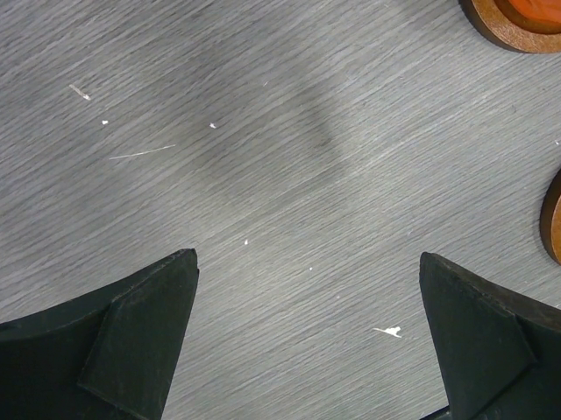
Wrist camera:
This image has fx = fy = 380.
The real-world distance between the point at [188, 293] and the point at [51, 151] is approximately 12.8 centimeters.
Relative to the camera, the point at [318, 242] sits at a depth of 24.0 centimeters.
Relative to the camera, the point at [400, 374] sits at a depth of 28.6 centimeters.
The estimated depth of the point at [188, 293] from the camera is 14.2 centimeters.
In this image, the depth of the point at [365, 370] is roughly 28.3 centimeters.
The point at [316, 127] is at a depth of 21.3 centimeters.
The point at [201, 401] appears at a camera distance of 28.4 centimeters.
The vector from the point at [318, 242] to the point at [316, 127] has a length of 7.3 centimeters.
